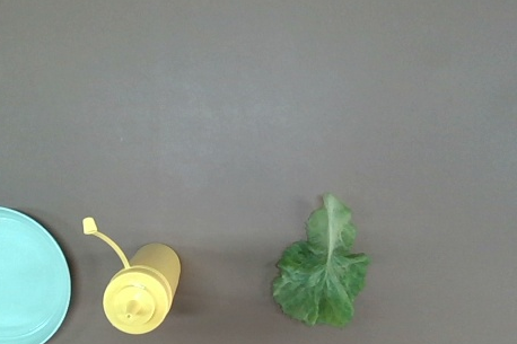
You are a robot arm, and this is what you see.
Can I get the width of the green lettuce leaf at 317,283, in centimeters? The green lettuce leaf at 317,283 has a width of 10.6 centimeters.
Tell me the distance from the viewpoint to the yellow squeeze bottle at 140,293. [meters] In this image, the depth of the yellow squeeze bottle at 140,293 is roughly 0.396 meters.
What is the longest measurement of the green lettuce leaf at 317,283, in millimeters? Judging from the image, the green lettuce leaf at 317,283 is about 160 millimeters long.
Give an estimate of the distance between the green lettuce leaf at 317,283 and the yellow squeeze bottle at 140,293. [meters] The yellow squeeze bottle at 140,293 lies at a distance from the green lettuce leaf at 317,283 of about 0.252 meters.
